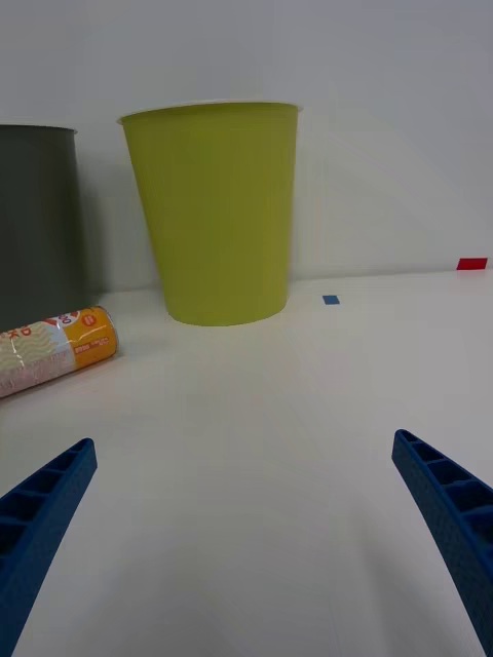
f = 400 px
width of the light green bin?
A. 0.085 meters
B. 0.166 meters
B.

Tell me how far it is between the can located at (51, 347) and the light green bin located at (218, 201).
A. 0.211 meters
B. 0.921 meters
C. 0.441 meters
A.

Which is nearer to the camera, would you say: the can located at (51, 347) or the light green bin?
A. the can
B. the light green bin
A.

